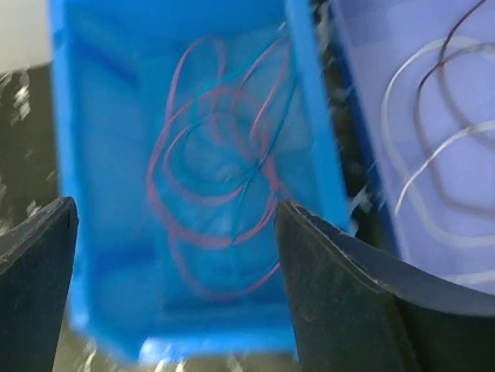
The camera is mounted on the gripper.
end effector tip to the blue bin near (124,20) distance = 7.8 inches.
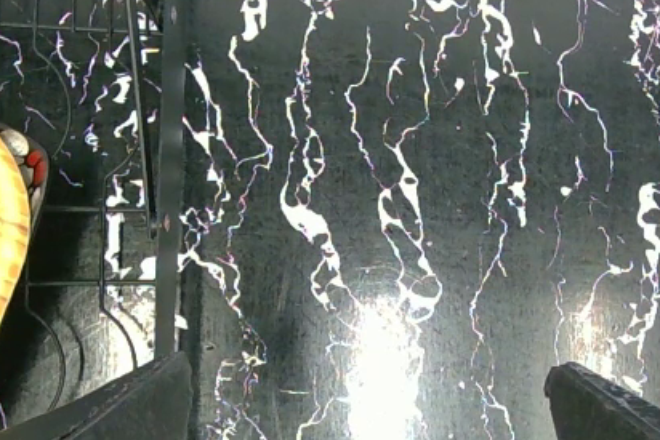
end effector tip to the rack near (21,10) distance = 11.8 inches.
